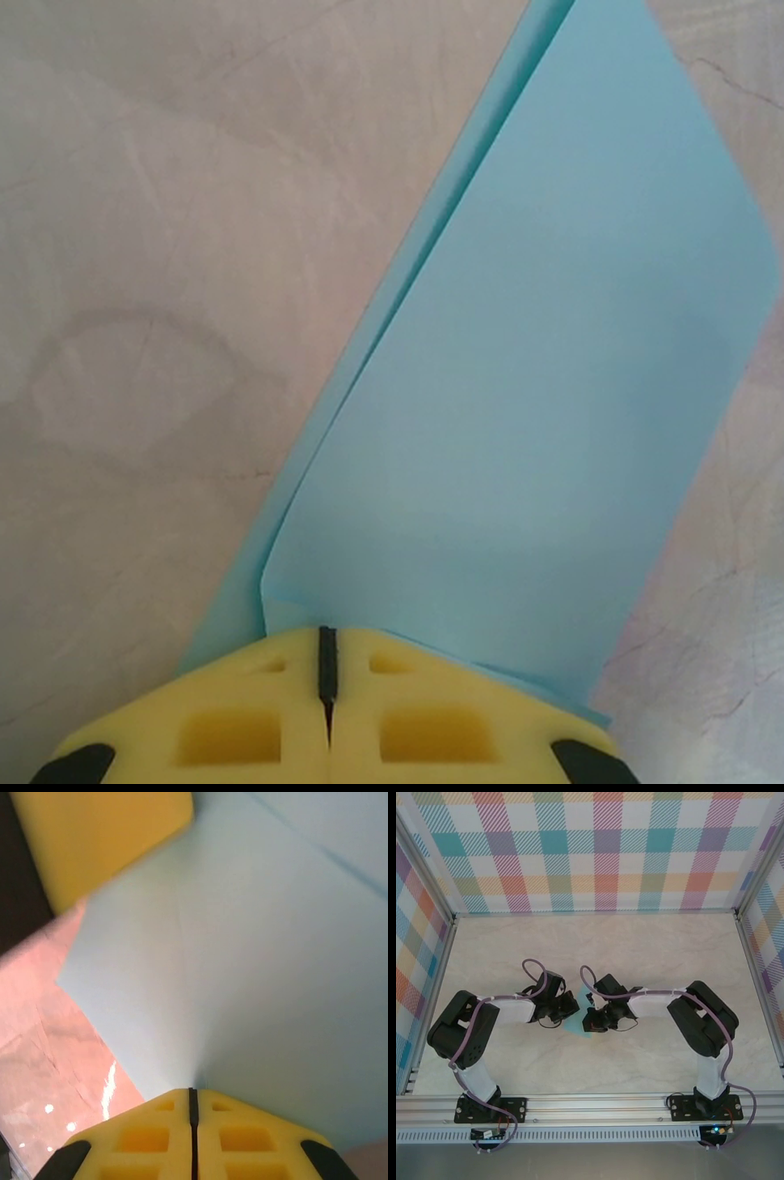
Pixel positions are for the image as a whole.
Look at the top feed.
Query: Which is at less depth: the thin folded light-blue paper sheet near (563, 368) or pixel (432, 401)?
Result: pixel (432, 401)
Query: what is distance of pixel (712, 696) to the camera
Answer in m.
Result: 0.200
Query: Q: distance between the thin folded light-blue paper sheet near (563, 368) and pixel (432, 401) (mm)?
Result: 31
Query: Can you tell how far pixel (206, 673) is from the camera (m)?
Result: 0.073
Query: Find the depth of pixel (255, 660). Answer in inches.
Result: 3.1
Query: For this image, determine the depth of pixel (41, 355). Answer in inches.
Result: 2.5
